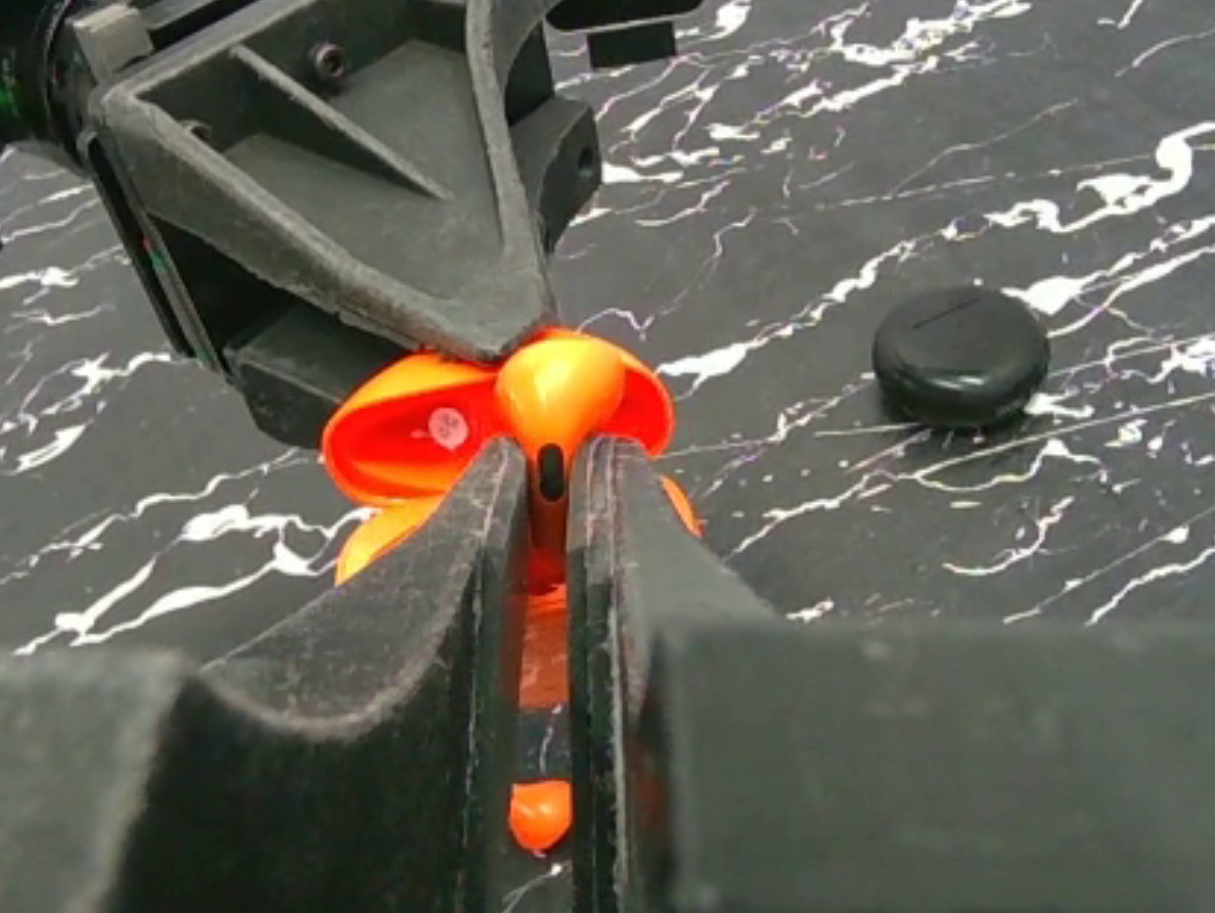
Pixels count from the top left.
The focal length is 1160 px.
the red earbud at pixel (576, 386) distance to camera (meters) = 0.145
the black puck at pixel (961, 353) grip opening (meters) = 0.048
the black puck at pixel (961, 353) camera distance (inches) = 12.7
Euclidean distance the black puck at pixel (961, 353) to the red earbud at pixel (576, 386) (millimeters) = 205
